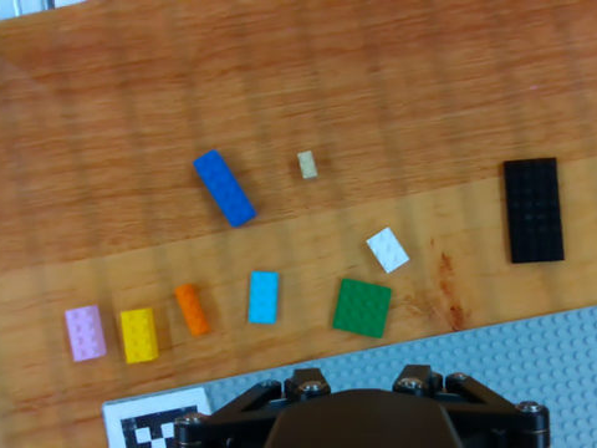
The green Lego block located at (365, 298) measures 31 millimeters across.
